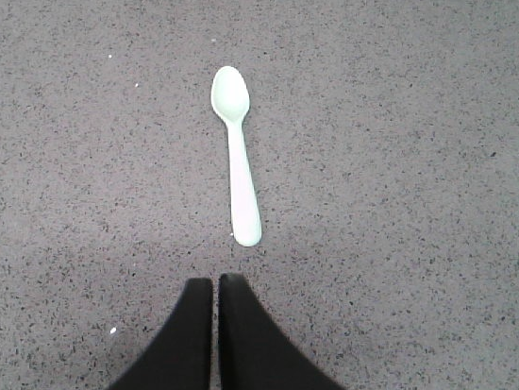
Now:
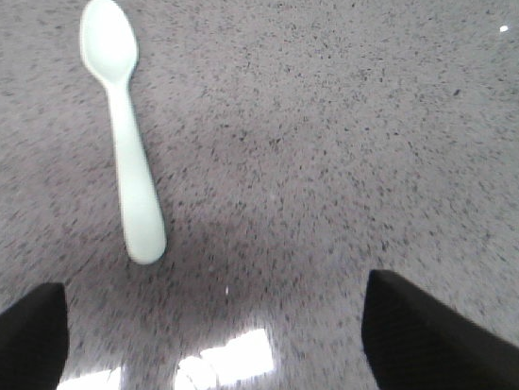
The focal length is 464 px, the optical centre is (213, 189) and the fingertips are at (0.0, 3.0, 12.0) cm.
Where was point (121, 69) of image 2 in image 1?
[238, 113]
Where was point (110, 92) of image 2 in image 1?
[229, 128]
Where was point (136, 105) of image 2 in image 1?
[245, 139]
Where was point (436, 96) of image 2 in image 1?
[476, 155]
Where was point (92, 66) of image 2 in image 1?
[218, 110]
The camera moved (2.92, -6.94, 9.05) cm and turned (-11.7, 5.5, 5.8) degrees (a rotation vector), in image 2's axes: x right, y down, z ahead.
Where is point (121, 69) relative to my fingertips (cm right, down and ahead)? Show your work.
Same point in image 1: (238, 113)
Lens distortion: small
With the camera's turn undone = (238, 113) rotated by (11.7, -5.5, -5.8) degrees = (180, 11)
Parallax in x = 180 − 121 = 59 px
Pixels from centre = 180 − 213 = -33 px
Depth = (focal length × move right − pixels from centre × move ahead) / parallax = (464 × 2.92 − (-33) × 9.05) / 59 = (1354.88 − (-298.65)) / 59 = 1653.53 / 59 = 28.0 cm
Right of the camera = (x − centre x) × depth / focal length = (121 − 213) × 28.0 / 464 = -5.6 cm
Down from the camera = (y − centre y) × depth / focal length = (69 − 189) × 28.0 / 464 = -7.2 cm
From the fingertips = (right, down, depth) − fingertips = (-5.6, -7.2, 28.0) − (0.0, 3.0, 12.0) = (-5.6, -10.2, 16.0) cm
If I closed now, would that point be between the fingertips? no
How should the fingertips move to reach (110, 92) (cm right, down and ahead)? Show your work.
Same point in image 1: (229, 128)
Lens distortion: small
With the camera's turn undone = (229, 128) rotated by (11.7, -5.5, -5.8) degrees = (172, 28)
Parallax in y = 28 − 92 = -64 px
Pixels from centre = 28 − 189 = -161 px
Depth = (focal length × move down − pixels from centre × move ahead) / parallax = (464 × (-6.94) − (-161) × 9.05) / (-64) = (-3220.16 − (-1457.05)) / (-64) = -1763.11 / (-64) = 27.5 cm
Right of the camera = (x − centre x) × depth / focal length = (110 − 213) × 27.5 / 464 = -6.1 cm
Down from the camera = (y − centre y) × depth / focal length = (92 − 189) × 27.5 / 464 = -5.7 cm
From the fingertips = (right, down, depth) − fingertips = (-6.1, -5.7, 27.5) − (0.0, 3.0, 12.0) = (-6.1, -8.7, 15.5) cm
If I closed now, would that point be between the fingertips? no
